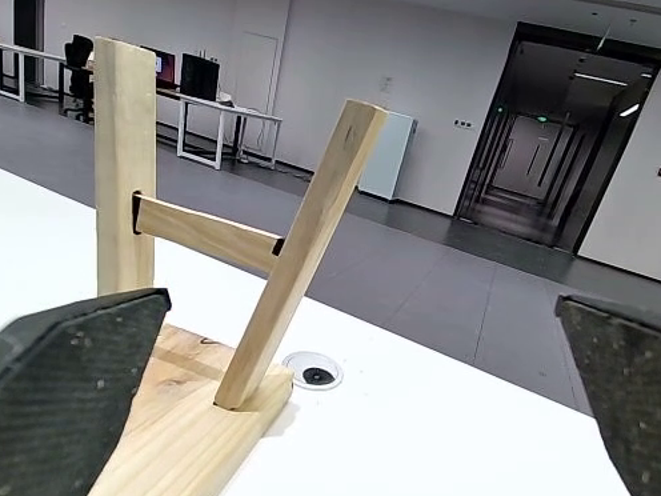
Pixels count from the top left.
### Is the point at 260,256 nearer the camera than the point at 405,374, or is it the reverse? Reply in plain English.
Of the point at 260,256 and the point at 405,374, nearest the camera position is the point at 260,256.

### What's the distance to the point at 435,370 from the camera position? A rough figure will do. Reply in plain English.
Along the camera's viewing axis, the point at 435,370 is 0.41 m out.

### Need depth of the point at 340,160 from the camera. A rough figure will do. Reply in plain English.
The z-distance from the camera to the point at 340,160 is 0.24 m.

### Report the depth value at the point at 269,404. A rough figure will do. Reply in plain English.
The estimated depth of the point at 269,404 from the camera is 0.29 m.

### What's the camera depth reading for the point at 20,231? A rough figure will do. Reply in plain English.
From where the picture was taken, the point at 20,231 is about 0.52 m away.

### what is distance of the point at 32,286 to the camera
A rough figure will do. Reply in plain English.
The camera is separated from the point at 32,286 by 0.41 m.

